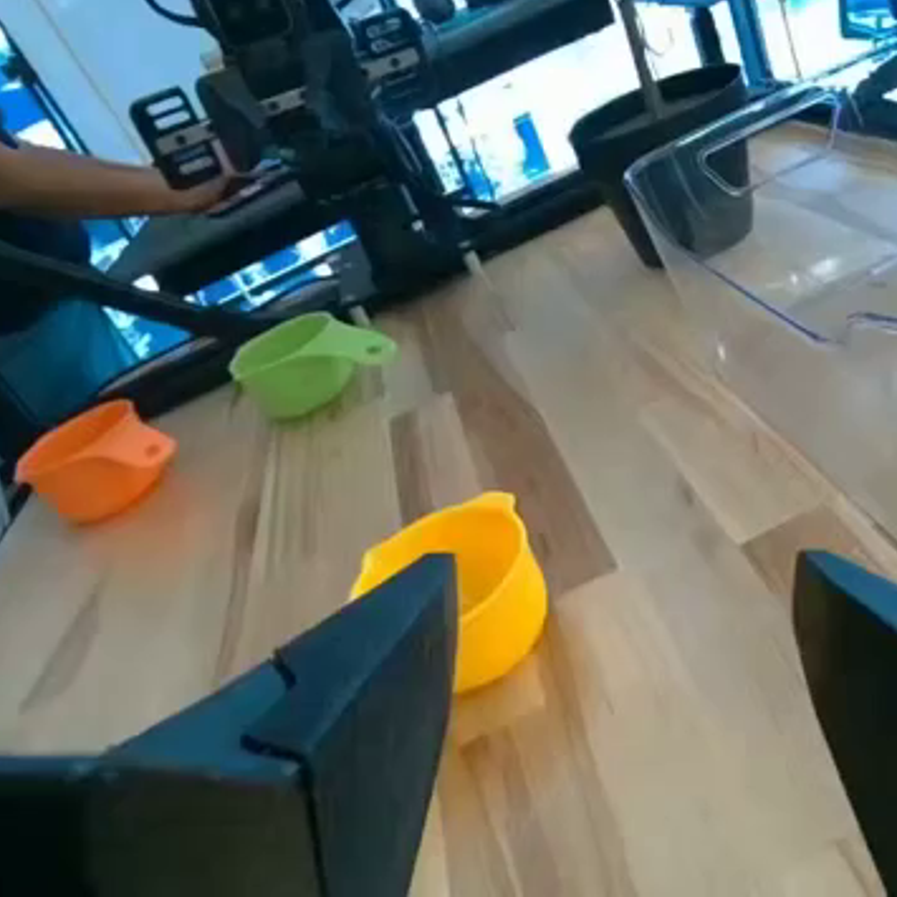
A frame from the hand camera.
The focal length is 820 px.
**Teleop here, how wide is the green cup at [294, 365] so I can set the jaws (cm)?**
Roughly 9.1 centimeters.

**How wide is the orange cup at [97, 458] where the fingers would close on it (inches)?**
About 3.2 inches, judging by the image.

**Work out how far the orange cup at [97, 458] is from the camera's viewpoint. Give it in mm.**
That's 552 millimeters.

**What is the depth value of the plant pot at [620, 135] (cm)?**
Estimated at 49.8 centimeters.

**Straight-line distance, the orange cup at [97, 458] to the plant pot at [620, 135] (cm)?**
Close to 40.6 centimeters.

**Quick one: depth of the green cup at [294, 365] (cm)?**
55.0 centimeters from the camera.

